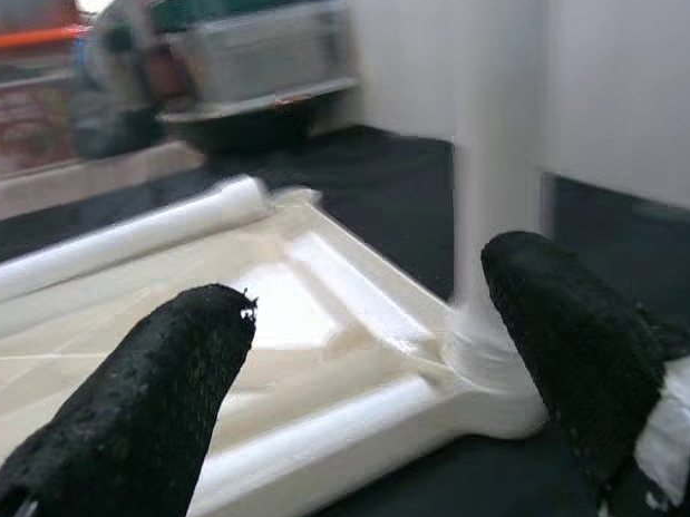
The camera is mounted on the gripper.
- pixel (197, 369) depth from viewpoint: 74 millimeters.
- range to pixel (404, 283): 288 millimeters.
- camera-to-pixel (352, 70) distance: 809 millimeters.
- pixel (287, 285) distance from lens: 343 millimeters.
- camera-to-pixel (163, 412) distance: 64 millimeters.
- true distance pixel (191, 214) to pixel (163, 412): 379 millimeters.
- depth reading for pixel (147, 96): 936 millimeters.
